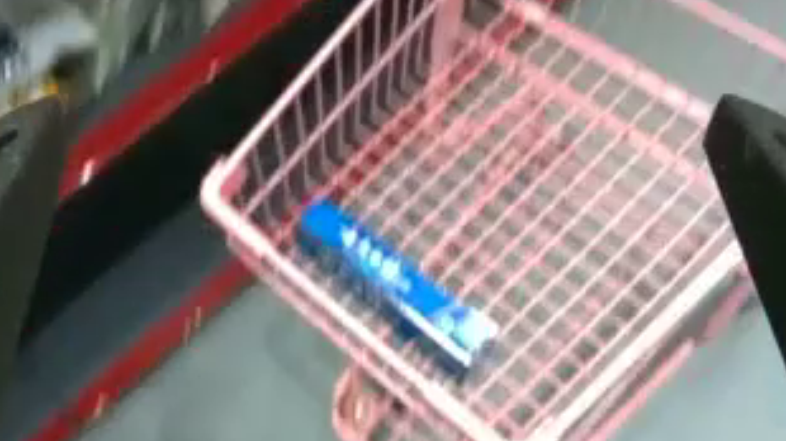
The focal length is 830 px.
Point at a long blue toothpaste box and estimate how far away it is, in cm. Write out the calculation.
Location: (450, 323)
Endpoints: (301, 215), (482, 351)
Span in the image = √((482 − 301)² + (351 − 215)²) = 226 px
True span ≈ 19.8 cm
Distance = focal length × true span ÷ span in the image = 830 × 19.8 ÷ 226 = 72.7 cm
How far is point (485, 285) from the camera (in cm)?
131.2
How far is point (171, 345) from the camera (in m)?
1.339
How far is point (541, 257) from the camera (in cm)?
129.7
